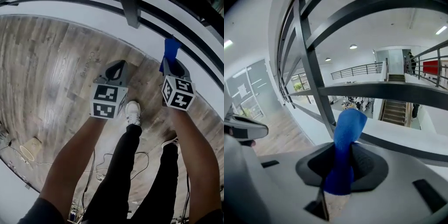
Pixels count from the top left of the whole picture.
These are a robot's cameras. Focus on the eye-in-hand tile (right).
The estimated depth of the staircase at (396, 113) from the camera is 272 centimetres.
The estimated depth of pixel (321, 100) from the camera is 27 centimetres.
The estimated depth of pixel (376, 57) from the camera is 451 centimetres.
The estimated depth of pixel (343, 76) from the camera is 675 centimetres.
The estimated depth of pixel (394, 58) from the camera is 362 centimetres.
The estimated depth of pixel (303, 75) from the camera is 598 centimetres.
